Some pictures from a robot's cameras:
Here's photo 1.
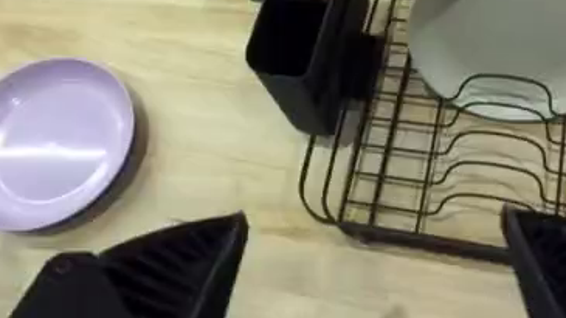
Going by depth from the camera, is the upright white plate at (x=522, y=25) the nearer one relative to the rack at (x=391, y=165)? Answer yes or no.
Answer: yes
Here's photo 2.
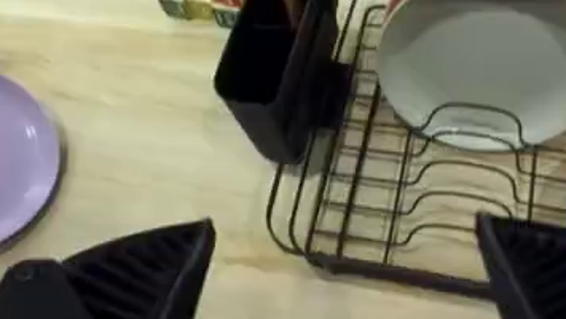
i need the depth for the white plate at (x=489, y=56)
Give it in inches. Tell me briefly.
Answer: It's roughly 17.9 in from the lens.
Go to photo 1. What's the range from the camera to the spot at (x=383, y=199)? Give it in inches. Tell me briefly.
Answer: About 19.1 in from the camera.
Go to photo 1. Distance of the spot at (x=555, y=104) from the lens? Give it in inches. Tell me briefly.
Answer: That's 18.1 in.
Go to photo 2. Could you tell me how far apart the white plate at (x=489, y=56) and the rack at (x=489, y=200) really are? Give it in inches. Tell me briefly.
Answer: Around 4.8 in, point to point.
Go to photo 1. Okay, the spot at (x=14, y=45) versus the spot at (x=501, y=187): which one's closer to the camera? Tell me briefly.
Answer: The spot at (x=501, y=187) is closer.
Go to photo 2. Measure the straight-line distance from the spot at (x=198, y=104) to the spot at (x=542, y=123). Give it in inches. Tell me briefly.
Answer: Best guess: 12.5 in.
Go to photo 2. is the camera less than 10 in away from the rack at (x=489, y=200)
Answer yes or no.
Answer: no
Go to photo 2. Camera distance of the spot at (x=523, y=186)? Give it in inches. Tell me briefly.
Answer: The spot at (x=523, y=186) sits about 19.2 in away.
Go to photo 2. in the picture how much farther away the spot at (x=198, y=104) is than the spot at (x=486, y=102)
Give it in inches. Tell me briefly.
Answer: It's 3.8 in deeper.
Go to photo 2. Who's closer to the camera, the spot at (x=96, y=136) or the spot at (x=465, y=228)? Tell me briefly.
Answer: The spot at (x=465, y=228) is nearer the lens.
